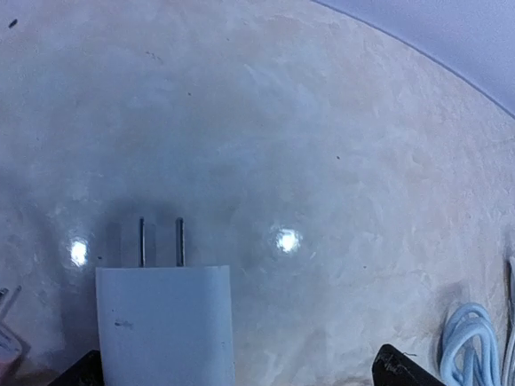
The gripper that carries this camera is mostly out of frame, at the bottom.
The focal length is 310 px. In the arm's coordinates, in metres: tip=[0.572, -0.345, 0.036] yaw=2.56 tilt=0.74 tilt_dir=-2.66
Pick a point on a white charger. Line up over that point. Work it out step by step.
White charger: at (162, 317)
Spot straight below the gripper: (217, 353)
Gap right in the picture ≈ -0.026 m
Gap up in the picture ≈ 0.021 m
Picture right, in the arm's axes = (cos(yaw), sin(yaw)) = (cos(2.56), sin(2.56)) = (-0.836, 0.549)
Picture up, in the arm's axes = (-sin(yaw), cos(yaw)) = (-0.549, -0.836)
Move = gap right × picture right + gap up × picture up = -0.026 × (-0.836, 0.549) + 0.021 × (-0.549, -0.836) = (0.010, -0.032) m
Goal = tip + move = (0.572, -0.345) + (0.010, -0.032) = (0.582, -0.377) m
Distance to move = √(0.010² + (-0.032)²) = 0.034 m
Lined up to begin with (within 0.02 m)? 0.034 ≥ 0.02, so no
